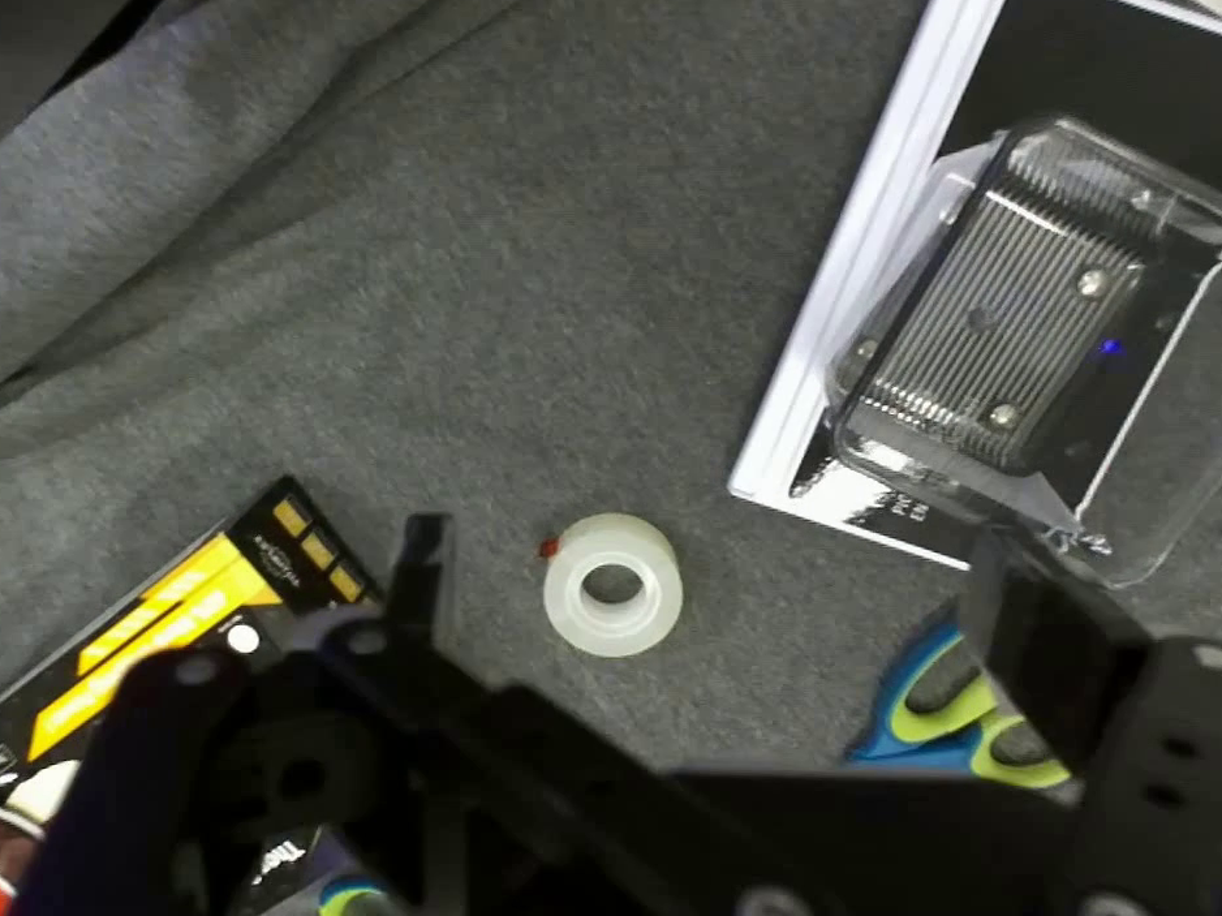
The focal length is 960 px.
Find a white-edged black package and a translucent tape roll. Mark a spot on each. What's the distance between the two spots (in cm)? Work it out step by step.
White-edged black package: at (1128, 72), depth ≈ 31.0 cm
Translucent tape roll: at (611, 633), depth ≈ 38.1 cm
Difference across the image ≈ 25.4 cm
Depth difference = 38.1 - 31.0 = 7.1 cm
Total distance = √(difference across the image² + depth difference²) = √(25.4² + 7.1²) = 26.4 cm
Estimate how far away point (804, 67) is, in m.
0.327
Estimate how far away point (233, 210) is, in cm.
35.7
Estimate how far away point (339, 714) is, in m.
0.110
